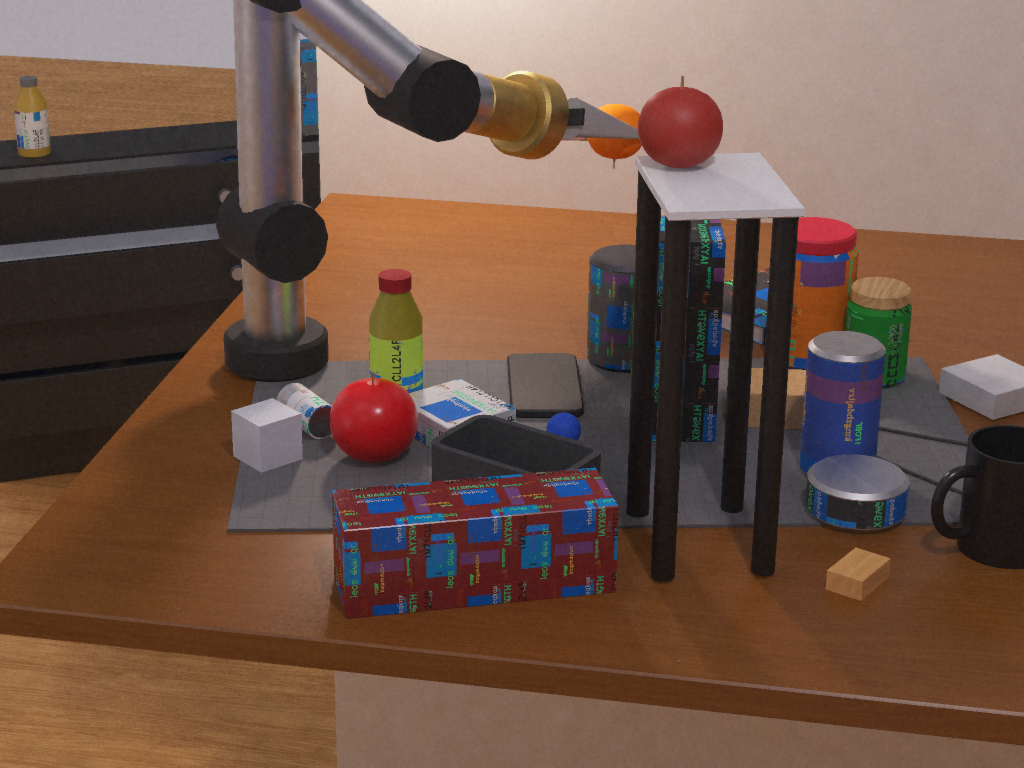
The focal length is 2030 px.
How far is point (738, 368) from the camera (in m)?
1.665
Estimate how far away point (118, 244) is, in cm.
371.9
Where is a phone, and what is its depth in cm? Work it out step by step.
Location: (544, 384)
Edge pixels: (509, 385), (580, 385)
Size in pixels = 580 - 509 = 71 px
Physical size: about 6.8 cm
Distance from the camera = focal length * physical size / size in pixels = 2030 * 6.8 / 71 = 194.4 cm
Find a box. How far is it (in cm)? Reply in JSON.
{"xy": [986, 386], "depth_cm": 190.5}
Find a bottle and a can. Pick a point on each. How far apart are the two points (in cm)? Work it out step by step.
Bottle: pixel (396, 332), depth: about 184.7 cm
Can: pixel (841, 396), depth: about 173.0 cm
Offset across the image: about 38.9 cm
Depth offset = 184.7 - 173.0 = 11.7 cm
Straight-line distance = sqrt(offset across the image^2 + depth offset^2) = sqrt(38.9^2 + 11.7^2) = 40.6 cm
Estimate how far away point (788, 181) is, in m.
2.408
